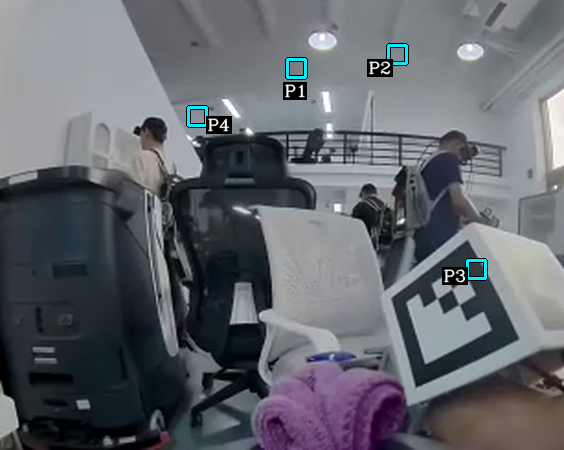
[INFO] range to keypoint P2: 16ft
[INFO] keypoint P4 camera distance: 21ft
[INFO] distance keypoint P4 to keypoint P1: 8ft
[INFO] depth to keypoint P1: 18ft
